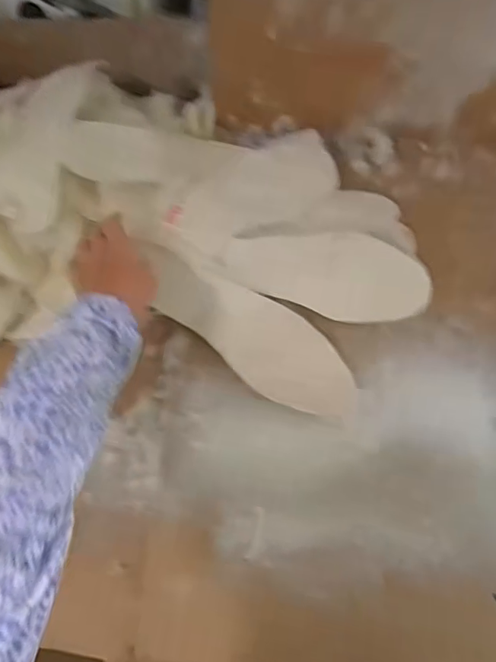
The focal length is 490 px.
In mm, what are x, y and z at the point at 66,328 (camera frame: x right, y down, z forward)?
(-138, -2, 370)

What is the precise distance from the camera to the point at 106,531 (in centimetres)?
49.6

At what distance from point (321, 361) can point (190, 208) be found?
21.3 centimetres

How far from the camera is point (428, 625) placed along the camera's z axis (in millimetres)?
425

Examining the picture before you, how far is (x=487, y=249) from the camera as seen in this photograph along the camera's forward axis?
0.569 m

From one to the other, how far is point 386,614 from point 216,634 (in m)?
0.150

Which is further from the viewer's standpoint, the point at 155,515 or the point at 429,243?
the point at 429,243

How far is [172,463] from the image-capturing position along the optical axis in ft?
1.583

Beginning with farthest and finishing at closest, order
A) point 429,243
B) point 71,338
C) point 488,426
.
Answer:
1. point 429,243
2. point 488,426
3. point 71,338

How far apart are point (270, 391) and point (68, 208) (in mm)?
308

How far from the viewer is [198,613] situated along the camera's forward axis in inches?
17.04

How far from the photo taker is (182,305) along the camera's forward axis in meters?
0.503

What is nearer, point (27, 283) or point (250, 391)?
point (250, 391)

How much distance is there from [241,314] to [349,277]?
12.5 centimetres

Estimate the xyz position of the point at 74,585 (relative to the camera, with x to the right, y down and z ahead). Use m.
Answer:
(-0.170, 0.250, 0.478)

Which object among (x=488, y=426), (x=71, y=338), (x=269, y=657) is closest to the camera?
(x=71, y=338)

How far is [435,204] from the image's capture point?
597mm

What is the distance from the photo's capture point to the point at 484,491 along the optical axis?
18.59 inches

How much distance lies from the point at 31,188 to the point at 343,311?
0.376 m

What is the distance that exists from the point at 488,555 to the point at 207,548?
26.0 cm

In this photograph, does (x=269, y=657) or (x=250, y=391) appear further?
(x=250, y=391)

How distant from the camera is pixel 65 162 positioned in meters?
0.561

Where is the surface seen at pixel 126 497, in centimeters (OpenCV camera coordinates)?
(-12.6, 17.3, 50.7)
